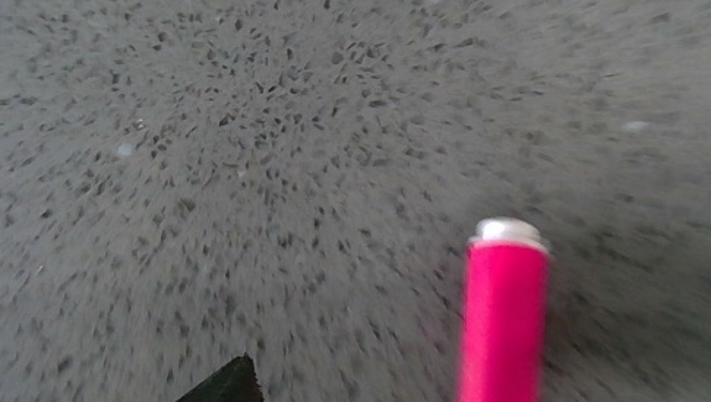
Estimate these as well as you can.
(1) Say how far pixel 659,82 is from the cream handled dish located at 292,380. Measure in cm. Digits only.
Solution: cream handled dish not visible
(2) Which is further off, pixel 111,81 or pixel 653,195?
Solution: pixel 111,81
(3) Is there a grey clip in view?
Solution: no
(4) Please determine whether pixel 657,376 is closer to the camera than pixel 234,143.
Solution: yes
(5) Where in the image do you see a teal basket, and how far from the camera (in cm)?
Solution: not in this picture
